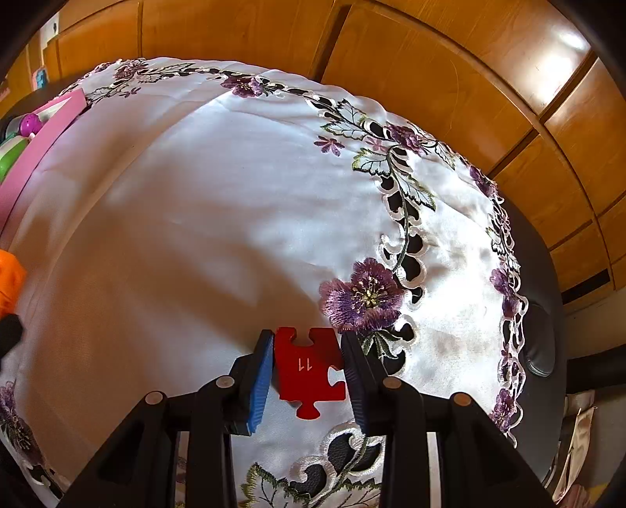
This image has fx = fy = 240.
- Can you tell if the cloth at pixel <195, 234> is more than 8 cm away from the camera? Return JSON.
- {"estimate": true}
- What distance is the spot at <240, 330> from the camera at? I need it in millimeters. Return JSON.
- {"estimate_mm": 122}
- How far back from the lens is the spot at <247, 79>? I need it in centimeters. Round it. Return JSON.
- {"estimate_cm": 22}
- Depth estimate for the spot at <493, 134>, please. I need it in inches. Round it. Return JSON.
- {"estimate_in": 11}
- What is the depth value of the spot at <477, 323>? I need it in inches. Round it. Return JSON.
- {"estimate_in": 7}
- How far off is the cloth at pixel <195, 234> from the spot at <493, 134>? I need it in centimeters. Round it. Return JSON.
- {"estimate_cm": 49}
